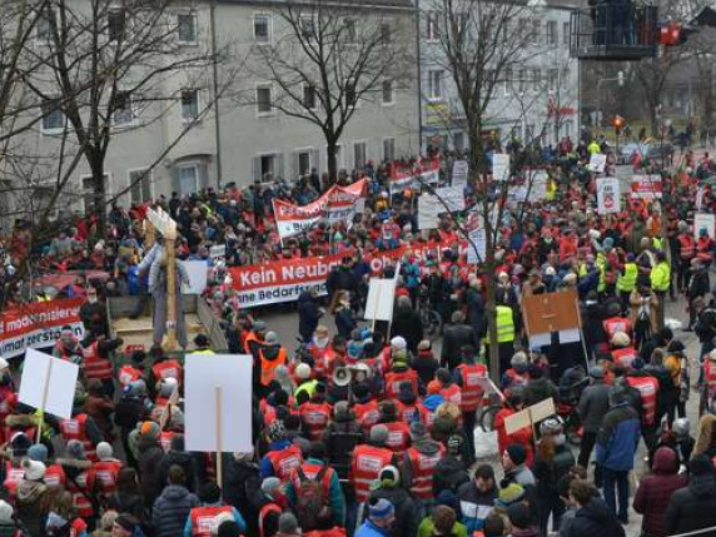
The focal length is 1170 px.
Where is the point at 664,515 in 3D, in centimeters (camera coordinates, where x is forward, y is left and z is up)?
(911, -242, -195)

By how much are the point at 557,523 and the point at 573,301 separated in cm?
548

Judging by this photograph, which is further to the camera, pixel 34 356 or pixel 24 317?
pixel 24 317

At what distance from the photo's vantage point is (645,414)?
1241 cm

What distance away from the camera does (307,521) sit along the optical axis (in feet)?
30.2

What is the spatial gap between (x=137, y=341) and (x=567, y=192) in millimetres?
16347

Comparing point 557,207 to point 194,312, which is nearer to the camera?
point 194,312

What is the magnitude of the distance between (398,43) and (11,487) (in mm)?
38455

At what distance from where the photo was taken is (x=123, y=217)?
28098 millimetres

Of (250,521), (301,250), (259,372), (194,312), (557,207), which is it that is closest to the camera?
(250,521)

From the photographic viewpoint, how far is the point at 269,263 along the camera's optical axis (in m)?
20.2

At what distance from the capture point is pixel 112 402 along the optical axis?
13751 mm

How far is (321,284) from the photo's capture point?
20.9m

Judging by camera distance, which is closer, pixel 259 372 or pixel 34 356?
pixel 34 356

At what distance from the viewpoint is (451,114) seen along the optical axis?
1565 inches

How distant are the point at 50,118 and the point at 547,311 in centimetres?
2177

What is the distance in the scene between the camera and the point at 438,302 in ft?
68.7

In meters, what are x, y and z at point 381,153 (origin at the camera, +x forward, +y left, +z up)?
(49.52, -0.99, 4.88)

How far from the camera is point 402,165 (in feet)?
131

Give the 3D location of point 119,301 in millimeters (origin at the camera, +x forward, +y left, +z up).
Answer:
(19819, 3989, -546)

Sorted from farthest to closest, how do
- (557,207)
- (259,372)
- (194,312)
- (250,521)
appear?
(557,207) > (194,312) > (259,372) > (250,521)

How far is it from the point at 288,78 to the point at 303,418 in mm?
32466

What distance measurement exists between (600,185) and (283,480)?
51.4ft
